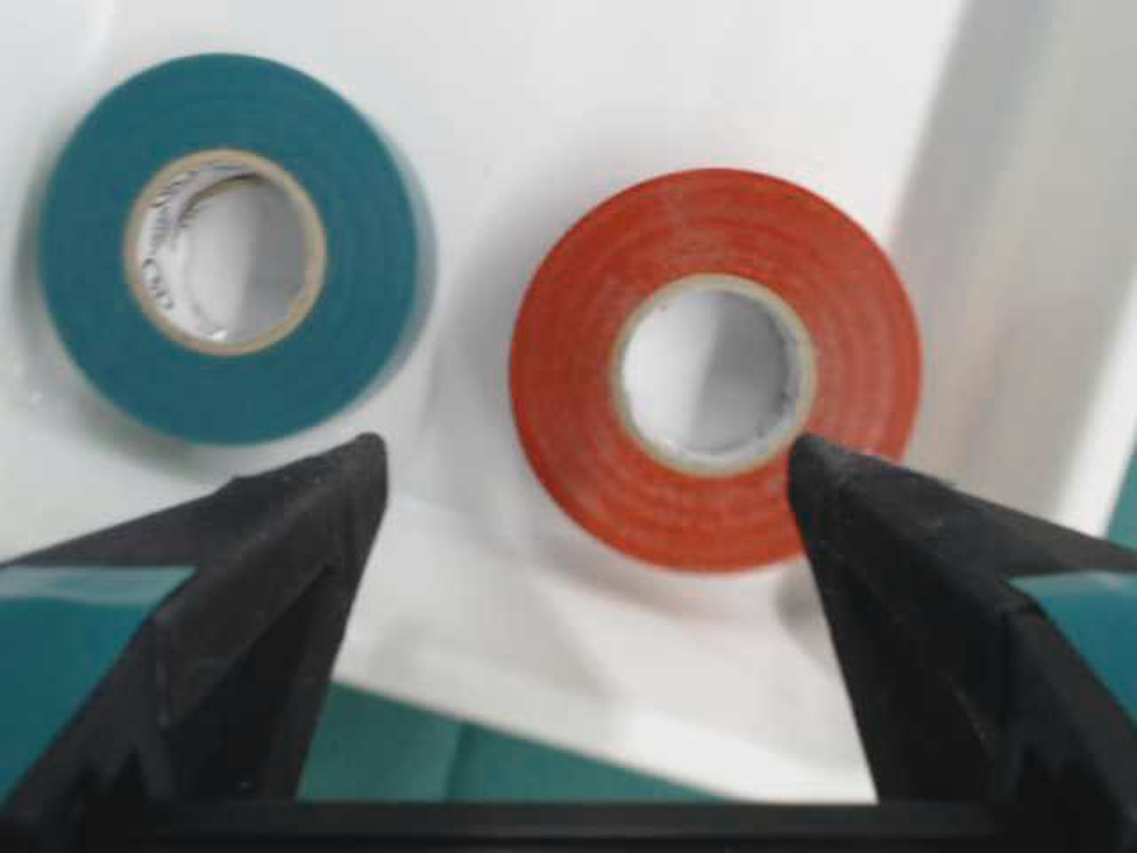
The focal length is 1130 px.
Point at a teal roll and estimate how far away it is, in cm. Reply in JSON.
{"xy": [365, 231], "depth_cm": 20.5}
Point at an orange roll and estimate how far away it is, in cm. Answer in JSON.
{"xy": [569, 374], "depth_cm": 20.2}
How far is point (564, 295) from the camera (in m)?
0.20
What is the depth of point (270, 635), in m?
0.14
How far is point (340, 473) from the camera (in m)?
0.14
